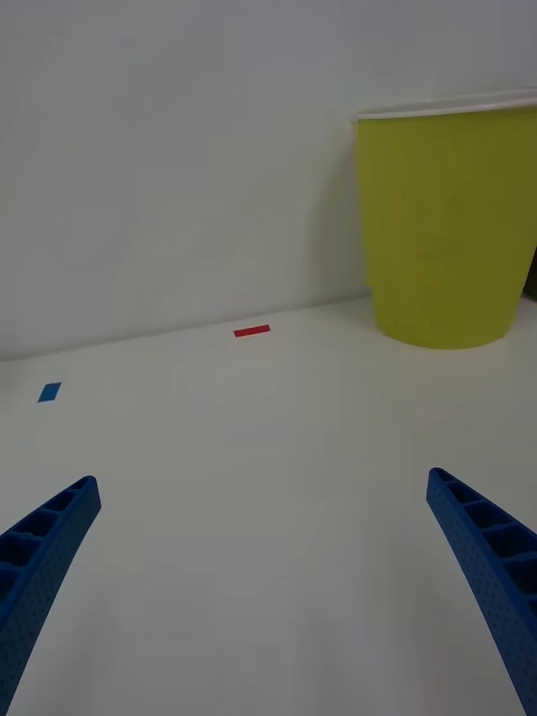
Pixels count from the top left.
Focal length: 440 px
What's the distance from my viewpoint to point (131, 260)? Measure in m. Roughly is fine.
Approx. 0.54 m.

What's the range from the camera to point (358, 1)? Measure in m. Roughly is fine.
Approx. 0.45 m.

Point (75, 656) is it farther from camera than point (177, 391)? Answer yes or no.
No.

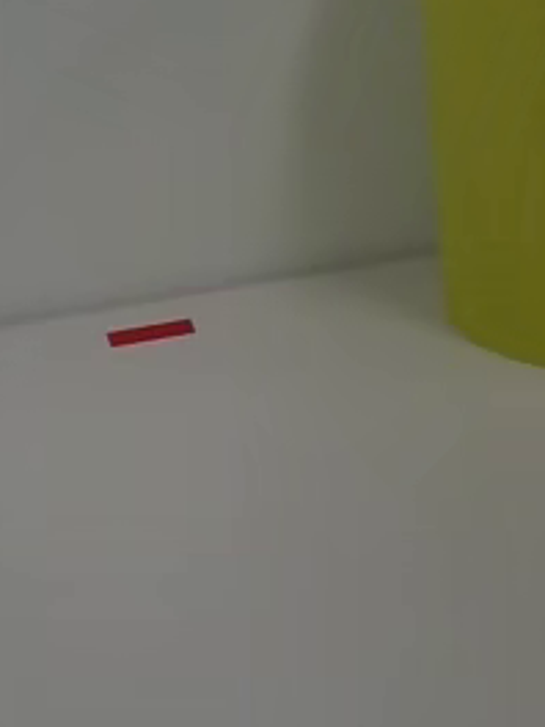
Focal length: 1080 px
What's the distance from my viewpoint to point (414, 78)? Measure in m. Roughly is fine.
Approx. 0.60 m.

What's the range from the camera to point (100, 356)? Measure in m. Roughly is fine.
Approx. 0.56 m.

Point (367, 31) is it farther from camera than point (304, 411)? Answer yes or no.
Yes.

